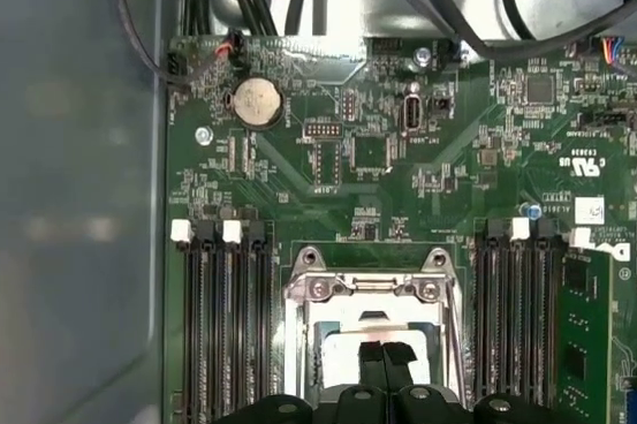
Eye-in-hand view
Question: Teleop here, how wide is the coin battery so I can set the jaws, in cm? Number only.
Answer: 2.0

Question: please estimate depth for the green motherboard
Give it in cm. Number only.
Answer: 19.9

